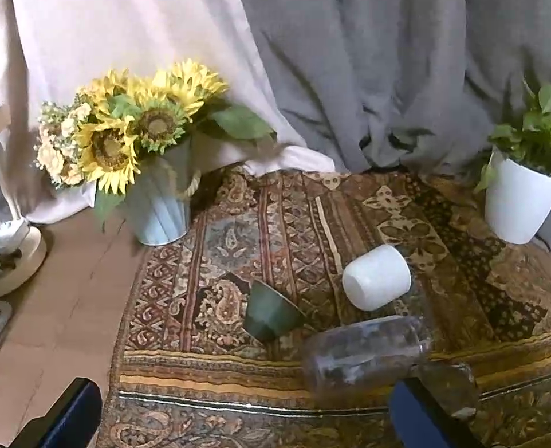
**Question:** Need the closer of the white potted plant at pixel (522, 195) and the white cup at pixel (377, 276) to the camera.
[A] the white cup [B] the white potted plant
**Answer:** [A] the white cup

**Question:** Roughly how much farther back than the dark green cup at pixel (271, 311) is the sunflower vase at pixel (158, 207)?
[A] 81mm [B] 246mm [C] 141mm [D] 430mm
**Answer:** [C] 141mm

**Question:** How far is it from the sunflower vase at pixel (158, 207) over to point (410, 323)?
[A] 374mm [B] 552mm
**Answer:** [A] 374mm

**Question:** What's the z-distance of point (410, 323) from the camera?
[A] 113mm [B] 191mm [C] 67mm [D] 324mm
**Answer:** [D] 324mm

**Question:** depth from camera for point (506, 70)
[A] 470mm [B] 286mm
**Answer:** [A] 470mm

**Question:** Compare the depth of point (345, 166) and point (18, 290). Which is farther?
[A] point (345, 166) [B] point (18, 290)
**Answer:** [A] point (345, 166)

